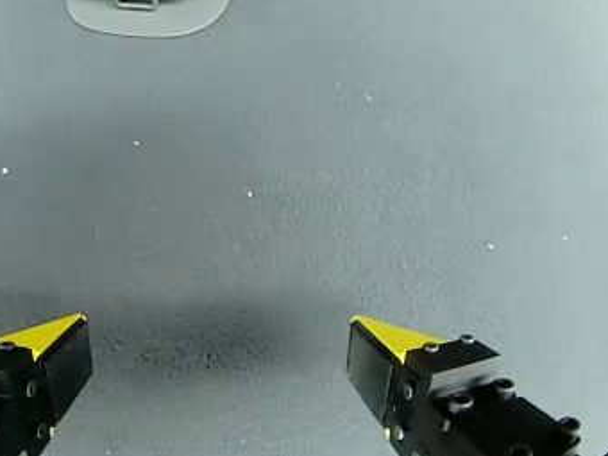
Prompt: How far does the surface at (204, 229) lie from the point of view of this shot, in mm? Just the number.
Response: 133

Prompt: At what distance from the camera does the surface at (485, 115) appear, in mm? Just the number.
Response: 172

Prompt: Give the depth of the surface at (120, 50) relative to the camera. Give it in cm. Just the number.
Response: 13.2

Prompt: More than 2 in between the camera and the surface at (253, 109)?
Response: yes

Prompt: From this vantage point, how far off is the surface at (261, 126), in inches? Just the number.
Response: 5.6

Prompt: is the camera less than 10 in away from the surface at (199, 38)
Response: yes

